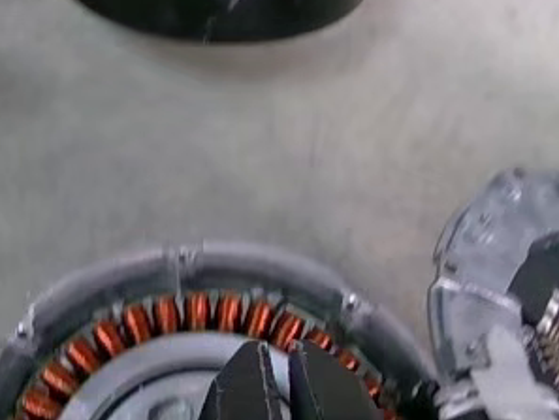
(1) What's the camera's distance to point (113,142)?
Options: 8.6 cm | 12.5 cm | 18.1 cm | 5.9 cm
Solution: 18.1 cm
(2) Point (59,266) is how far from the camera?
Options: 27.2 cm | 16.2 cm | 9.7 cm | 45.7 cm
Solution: 16.2 cm
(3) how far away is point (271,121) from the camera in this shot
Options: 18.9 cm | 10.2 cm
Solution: 18.9 cm
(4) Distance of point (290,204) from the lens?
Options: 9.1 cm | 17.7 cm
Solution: 17.7 cm
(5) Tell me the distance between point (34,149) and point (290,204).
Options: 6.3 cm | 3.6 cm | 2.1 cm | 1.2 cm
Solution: 6.3 cm
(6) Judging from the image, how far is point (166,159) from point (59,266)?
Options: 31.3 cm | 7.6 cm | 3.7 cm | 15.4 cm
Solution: 3.7 cm
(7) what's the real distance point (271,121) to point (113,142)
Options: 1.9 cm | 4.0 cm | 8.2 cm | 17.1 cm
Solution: 4.0 cm
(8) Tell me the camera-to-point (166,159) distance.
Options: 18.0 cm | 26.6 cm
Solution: 18.0 cm
